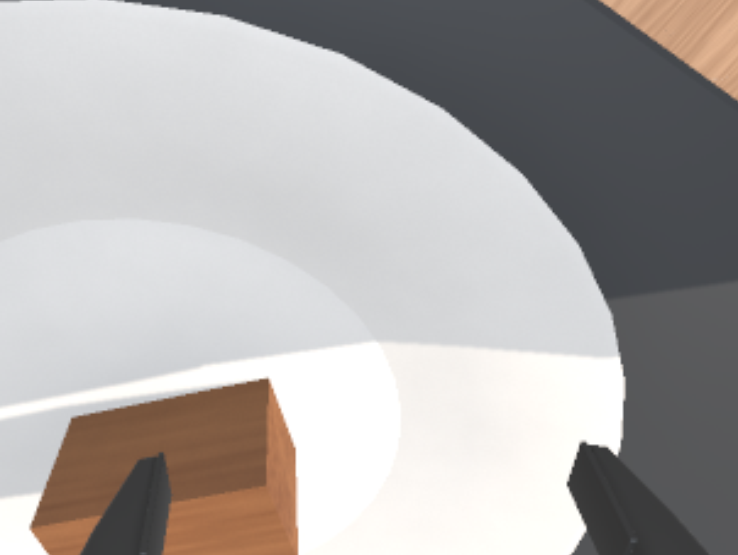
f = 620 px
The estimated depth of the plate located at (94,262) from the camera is 151 mm.
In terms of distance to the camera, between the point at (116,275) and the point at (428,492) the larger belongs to the point at (428,492).
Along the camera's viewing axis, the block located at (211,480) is 156 mm out.
